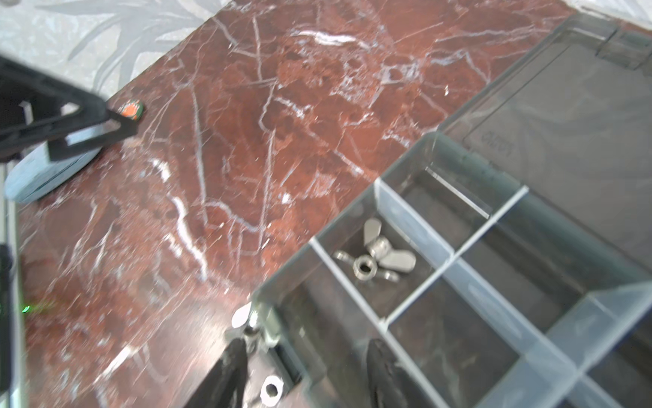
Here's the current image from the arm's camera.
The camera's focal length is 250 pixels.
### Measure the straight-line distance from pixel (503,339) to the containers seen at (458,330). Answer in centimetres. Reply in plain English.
I'd say 2.9 cm.

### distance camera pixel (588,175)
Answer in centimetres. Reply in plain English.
22.7 cm from the camera.

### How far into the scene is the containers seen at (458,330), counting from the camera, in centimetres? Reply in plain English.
It's 20.2 cm away.

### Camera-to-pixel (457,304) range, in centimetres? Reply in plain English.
That's 20.8 cm.

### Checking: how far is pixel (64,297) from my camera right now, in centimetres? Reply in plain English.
It's about 28.1 cm away.

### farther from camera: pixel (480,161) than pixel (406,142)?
nope

